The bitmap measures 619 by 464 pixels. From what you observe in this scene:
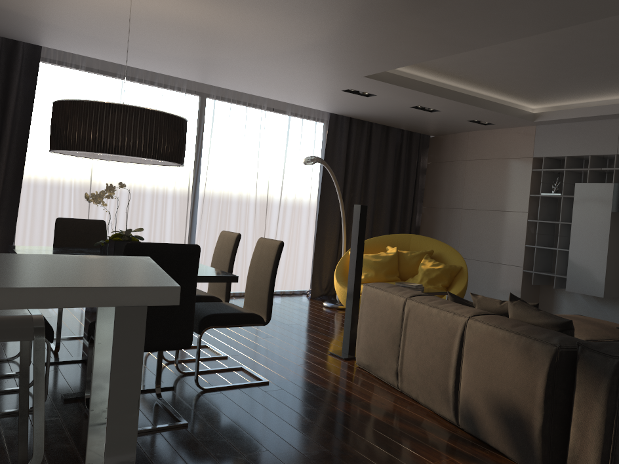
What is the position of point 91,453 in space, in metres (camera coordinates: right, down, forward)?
(-0.65, 0.66, 1.83)

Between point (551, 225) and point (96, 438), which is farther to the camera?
point (551, 225)

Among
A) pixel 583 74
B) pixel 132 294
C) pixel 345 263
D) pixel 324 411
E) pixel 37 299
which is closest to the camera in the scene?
pixel 37 299

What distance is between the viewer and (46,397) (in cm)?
328

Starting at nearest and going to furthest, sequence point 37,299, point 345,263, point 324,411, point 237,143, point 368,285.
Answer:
point 37,299 < point 324,411 < point 368,285 < point 345,263 < point 237,143

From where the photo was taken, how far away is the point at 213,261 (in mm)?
4800

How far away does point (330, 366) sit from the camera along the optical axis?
4491mm

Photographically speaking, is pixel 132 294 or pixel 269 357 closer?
pixel 132 294

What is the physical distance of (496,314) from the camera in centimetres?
327

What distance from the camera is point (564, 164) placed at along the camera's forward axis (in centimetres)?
701

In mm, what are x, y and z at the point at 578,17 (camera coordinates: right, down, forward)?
(1633, -1308, 3339)

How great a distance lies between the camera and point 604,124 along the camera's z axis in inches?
243

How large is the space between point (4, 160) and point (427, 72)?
13.6ft

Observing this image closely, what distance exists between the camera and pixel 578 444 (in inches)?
96.5

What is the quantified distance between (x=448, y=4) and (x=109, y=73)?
429 centimetres

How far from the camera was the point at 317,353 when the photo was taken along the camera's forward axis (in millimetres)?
4859

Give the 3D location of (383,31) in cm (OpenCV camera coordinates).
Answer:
(53, -142, 406)

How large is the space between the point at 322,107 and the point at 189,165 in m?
1.78

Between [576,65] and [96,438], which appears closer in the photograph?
[96,438]

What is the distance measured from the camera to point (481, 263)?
7.66m

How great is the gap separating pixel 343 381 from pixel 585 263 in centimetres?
372

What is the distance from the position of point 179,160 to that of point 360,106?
11.8 ft

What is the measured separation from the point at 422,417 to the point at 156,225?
4.43 meters
